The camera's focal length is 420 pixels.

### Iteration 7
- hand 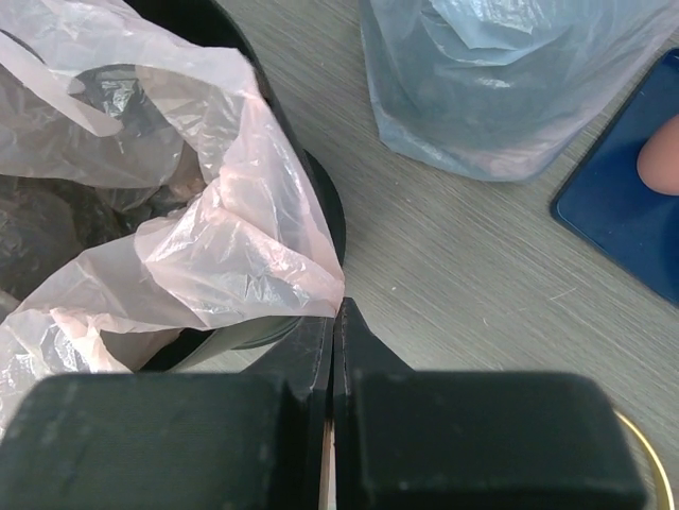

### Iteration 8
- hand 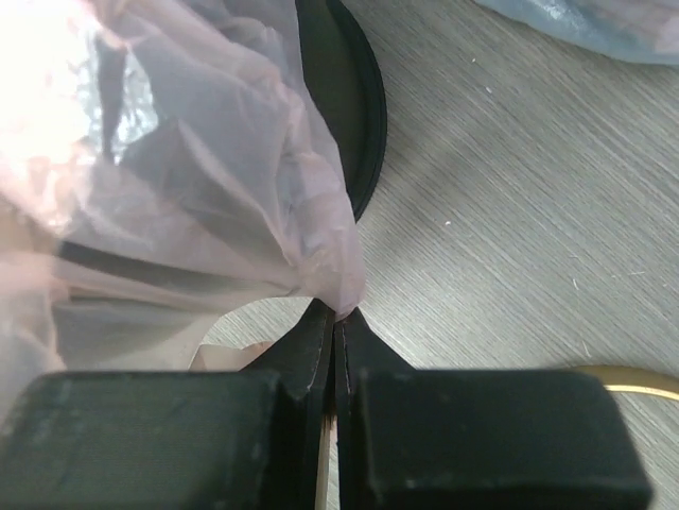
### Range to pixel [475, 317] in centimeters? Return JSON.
{"value_cm": 29.9}

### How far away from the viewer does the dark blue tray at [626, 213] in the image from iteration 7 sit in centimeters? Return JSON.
{"value_cm": 40.2}

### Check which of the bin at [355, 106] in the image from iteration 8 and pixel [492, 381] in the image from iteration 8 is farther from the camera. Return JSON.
{"value": "bin at [355, 106] in the image from iteration 8"}

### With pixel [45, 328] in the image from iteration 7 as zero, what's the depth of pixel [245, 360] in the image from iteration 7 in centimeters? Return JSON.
{"value_cm": 27.3}

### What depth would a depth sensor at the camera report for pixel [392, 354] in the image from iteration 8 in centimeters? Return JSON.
{"value_cm": 9.2}

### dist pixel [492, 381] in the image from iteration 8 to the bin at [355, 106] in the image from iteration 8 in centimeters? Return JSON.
{"value_cm": 27.0}

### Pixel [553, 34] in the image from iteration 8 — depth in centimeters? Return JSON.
{"value_cm": 23.0}

